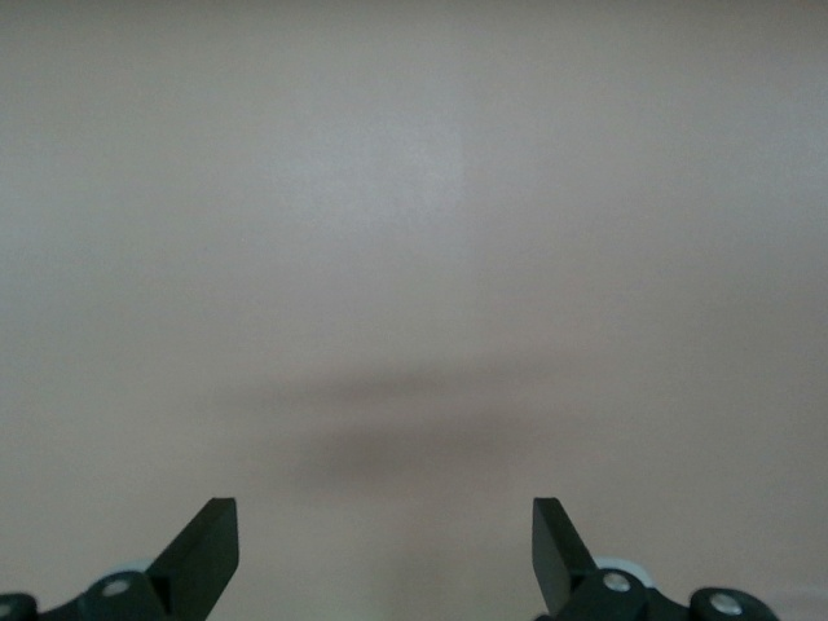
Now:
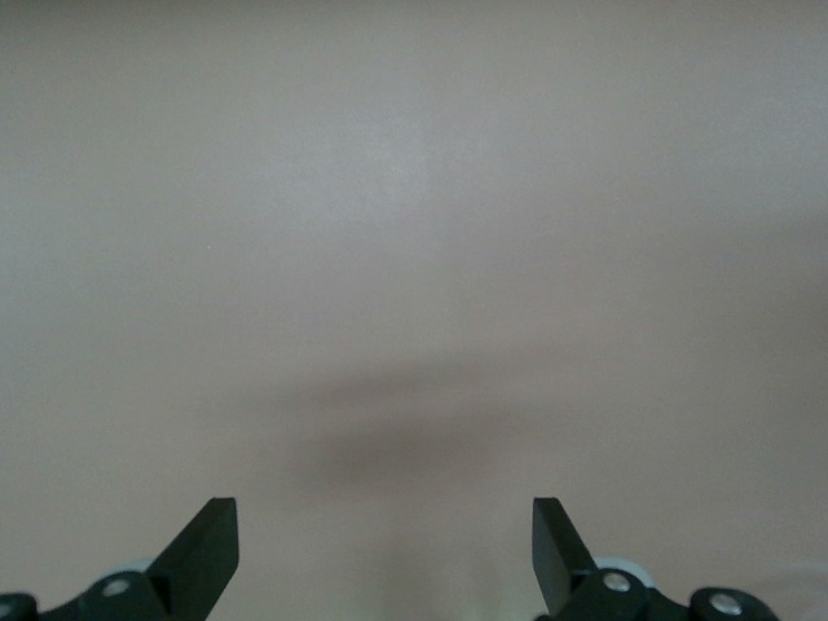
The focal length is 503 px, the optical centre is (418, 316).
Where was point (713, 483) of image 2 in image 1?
[719, 499]
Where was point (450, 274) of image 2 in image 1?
[479, 280]
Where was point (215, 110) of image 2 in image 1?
[260, 105]
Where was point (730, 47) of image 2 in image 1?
[763, 77]
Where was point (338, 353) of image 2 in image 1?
[364, 350]
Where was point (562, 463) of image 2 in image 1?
[574, 471]
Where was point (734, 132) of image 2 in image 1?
[761, 160]
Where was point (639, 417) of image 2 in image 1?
[652, 430]
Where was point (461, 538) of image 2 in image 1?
[471, 539]
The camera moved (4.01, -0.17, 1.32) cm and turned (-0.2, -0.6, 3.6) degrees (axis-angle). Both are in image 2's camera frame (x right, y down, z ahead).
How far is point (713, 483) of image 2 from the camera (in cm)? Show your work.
Same point in image 1: (719, 499)
Lens distortion: small
Corrected for the turn = (719, 499) rotated by (0.2, 0.6, -3.6) degrees = (737, 479)
Shift in x = 737 - 713 = 24 px
Pixels from centre = 737 - 418 = 319 px
Depth = (focal length * move right - pixels from centre * move ahead) / shift = (503 * 4.01 - 319 * 1.32) / 24 = (2017.03 - 421.08) / 24 = 1595.95 / 24 = 66.5 cm
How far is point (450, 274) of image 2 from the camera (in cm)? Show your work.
Same point in image 1: (479, 280)
Lens distortion: small
Corrected for the turn = (479, 280) rotated by (0.2, 0.6, -3.6) degrees = (482, 274)
Shift in x = 482 - 450 = 32 px
Pixels from centre = 482 - 418 = 64 px
Depth = (focal length * move right - pixels from centre * move ahead) / shift = (503 * 4.01 - 64 * 1.32) / 32 = (2017.03 - 84.48) / 32 = 1932.55 / 32 = 60.4 cm
